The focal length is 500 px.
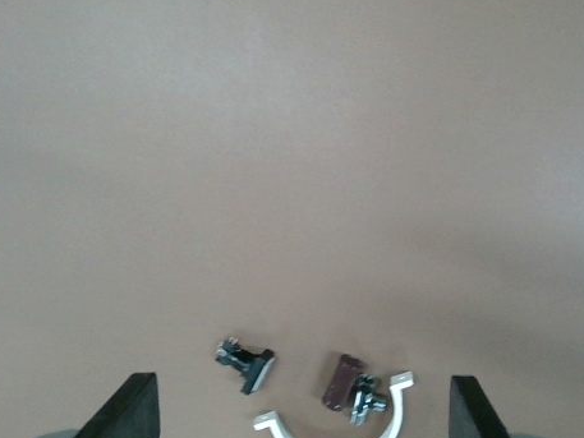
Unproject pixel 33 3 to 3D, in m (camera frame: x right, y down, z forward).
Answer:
(-0.297, -0.250, 0.594)

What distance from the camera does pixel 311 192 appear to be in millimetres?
576

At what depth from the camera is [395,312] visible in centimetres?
58.1

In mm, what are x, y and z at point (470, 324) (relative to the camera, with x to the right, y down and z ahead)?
(212, 126, 570)

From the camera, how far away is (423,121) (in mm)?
546

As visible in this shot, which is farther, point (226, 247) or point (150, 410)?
point (226, 247)

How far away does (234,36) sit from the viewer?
56.5 cm

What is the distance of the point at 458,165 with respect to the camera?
54.7cm

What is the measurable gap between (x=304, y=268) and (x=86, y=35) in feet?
1.22

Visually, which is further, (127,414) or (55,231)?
(55,231)

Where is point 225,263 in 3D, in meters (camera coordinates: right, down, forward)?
(-0.079, 0.054, 0.604)

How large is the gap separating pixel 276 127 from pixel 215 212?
4.91 inches

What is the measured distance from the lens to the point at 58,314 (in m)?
0.65

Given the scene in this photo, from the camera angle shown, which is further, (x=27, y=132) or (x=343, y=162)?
(x=27, y=132)

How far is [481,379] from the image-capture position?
1.892 ft

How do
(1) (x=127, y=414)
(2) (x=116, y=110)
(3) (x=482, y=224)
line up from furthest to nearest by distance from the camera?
(2) (x=116, y=110) > (3) (x=482, y=224) > (1) (x=127, y=414)

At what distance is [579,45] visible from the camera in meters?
0.51

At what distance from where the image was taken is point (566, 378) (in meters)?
0.56

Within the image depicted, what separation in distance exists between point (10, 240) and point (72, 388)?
20.2 centimetres

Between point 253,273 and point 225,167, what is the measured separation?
0.427 ft

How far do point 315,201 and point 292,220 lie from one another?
3.5 centimetres

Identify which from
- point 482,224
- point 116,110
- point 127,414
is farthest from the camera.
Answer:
point 116,110

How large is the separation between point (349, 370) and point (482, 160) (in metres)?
0.29
